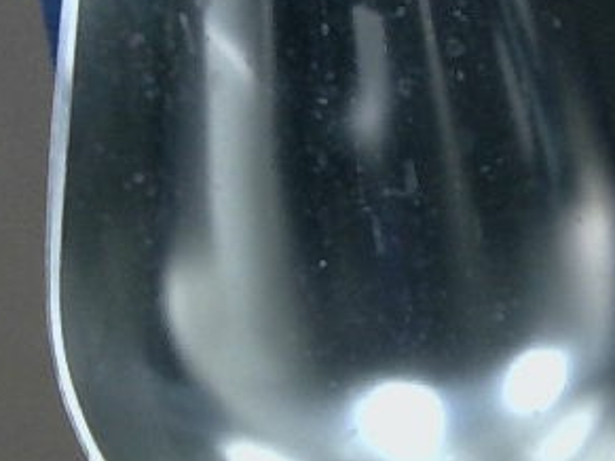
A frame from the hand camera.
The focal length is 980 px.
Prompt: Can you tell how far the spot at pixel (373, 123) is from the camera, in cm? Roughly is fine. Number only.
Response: 17

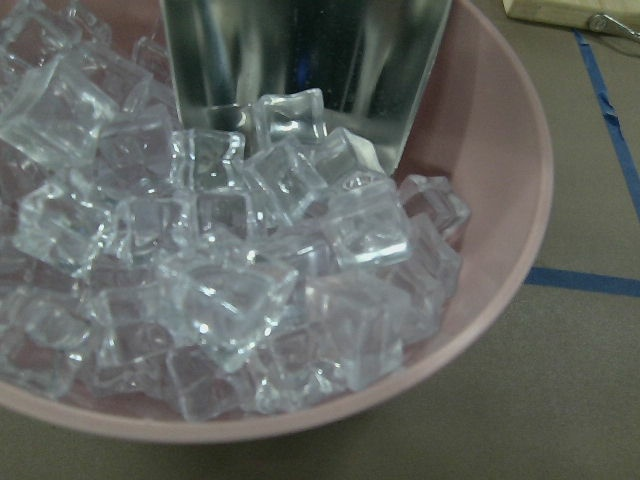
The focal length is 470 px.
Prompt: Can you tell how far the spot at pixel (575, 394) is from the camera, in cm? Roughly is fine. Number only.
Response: 21

